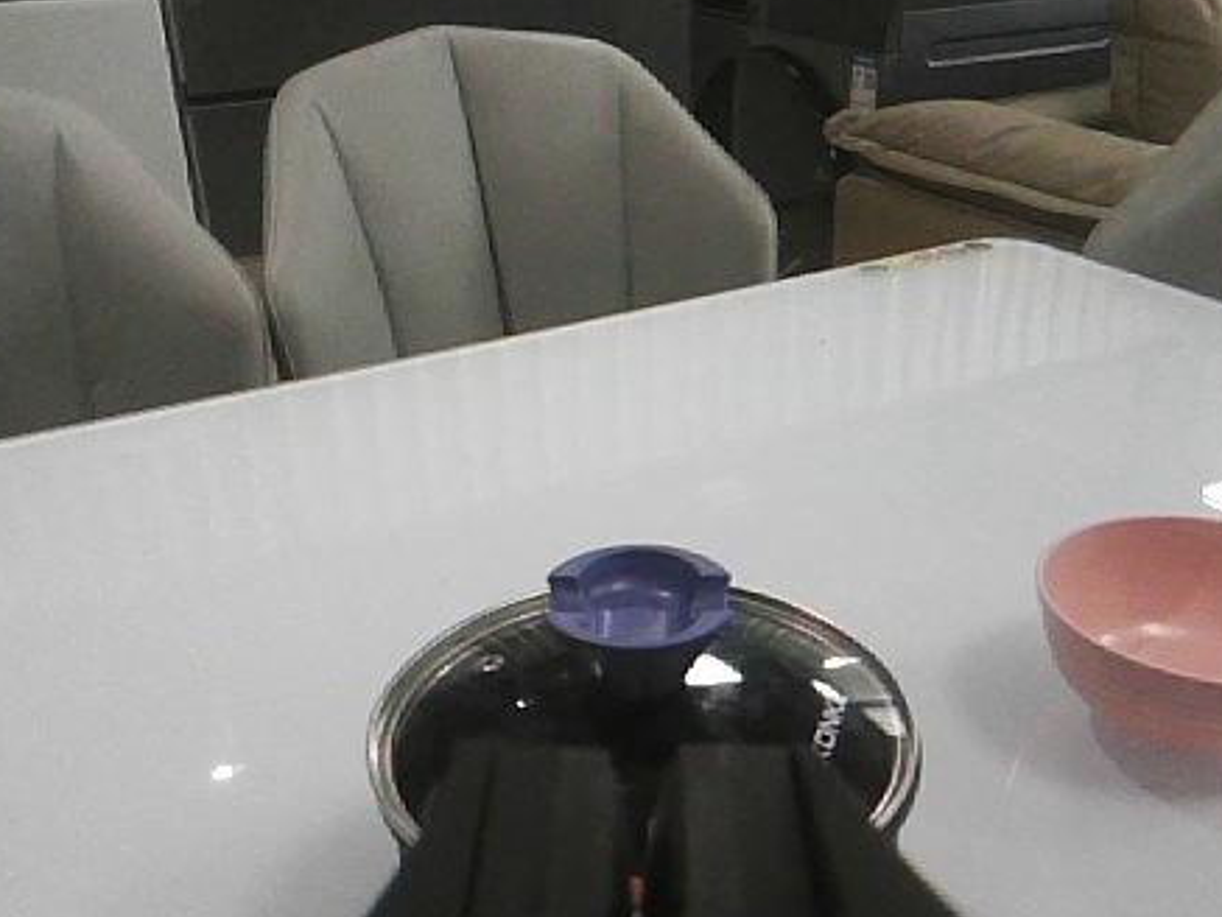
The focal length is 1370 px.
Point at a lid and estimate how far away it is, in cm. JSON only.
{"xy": [644, 658], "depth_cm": 39.1}
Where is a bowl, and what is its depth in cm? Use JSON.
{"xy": [1209, 636], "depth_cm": 60.7}
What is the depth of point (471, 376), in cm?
94.5
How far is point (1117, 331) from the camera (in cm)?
99.5
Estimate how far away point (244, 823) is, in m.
0.535
